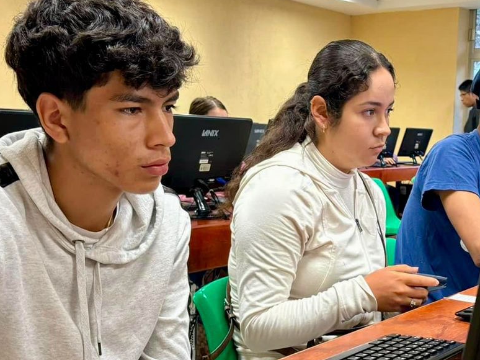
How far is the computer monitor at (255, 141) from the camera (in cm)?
426.6
